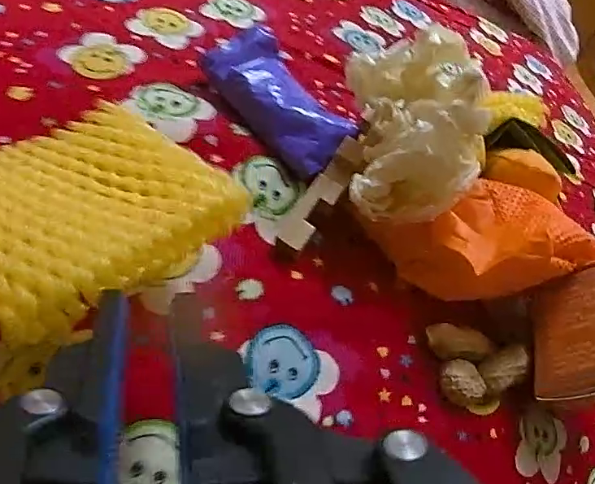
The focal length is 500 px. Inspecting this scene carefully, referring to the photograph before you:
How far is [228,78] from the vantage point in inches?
8.24

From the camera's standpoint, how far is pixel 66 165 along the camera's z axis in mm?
141

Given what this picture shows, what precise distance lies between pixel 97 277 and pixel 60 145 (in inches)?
2.24

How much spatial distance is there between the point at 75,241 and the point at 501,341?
0.561ft

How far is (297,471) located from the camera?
68 mm

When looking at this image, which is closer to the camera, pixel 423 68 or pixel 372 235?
pixel 423 68

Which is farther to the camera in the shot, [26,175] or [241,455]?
[26,175]

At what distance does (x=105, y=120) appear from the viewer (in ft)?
0.521

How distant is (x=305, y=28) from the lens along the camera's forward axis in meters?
0.294

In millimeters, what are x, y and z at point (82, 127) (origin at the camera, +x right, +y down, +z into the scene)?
(-72, -39, 154)

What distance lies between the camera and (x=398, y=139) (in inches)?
7.00

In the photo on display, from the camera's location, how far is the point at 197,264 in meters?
0.170

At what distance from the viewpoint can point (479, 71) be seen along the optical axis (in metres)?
0.168

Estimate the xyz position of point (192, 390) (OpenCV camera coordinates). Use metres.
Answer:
(-0.018, 0.027, 0.086)

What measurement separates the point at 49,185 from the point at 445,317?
15.8 cm

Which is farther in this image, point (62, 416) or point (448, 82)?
point (448, 82)

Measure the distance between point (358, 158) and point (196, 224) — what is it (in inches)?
3.37

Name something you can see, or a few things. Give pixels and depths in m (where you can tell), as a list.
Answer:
- yellow foam fruit net [73,210]
- orange box [585,332]
- red flower-print cloth [0,6]: 0.203 m
- purple wrapper [276,104]: 0.206 m
- orange bag [488,242]: 0.188 m
- crumpled cream bag [423,120]: 0.176 m
